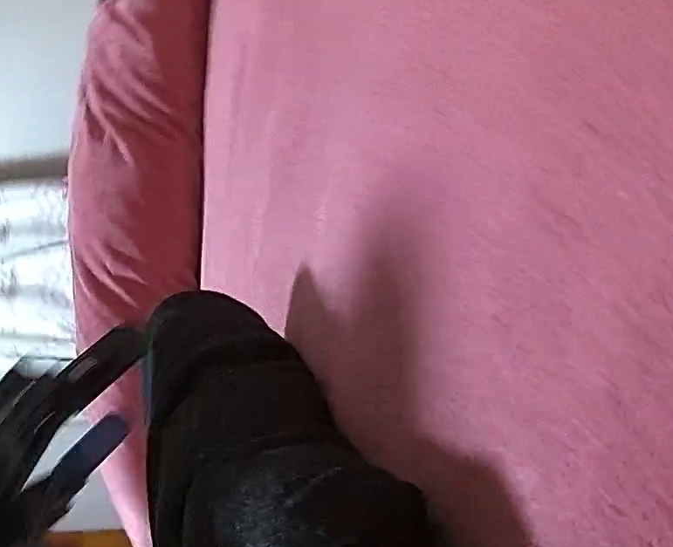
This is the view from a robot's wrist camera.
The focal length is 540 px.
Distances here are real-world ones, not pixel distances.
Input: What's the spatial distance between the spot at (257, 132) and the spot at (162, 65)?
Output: 39.7 cm
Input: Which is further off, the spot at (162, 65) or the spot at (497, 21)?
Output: the spot at (162, 65)
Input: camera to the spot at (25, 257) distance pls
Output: 245.7 cm
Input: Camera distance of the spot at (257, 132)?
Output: 39.7 cm
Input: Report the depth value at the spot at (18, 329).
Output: 257.5 cm
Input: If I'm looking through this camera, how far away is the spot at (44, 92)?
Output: 238.6 cm
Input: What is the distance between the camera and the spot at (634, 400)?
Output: 8.5 cm
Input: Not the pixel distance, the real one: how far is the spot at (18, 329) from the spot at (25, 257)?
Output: 42.8 cm
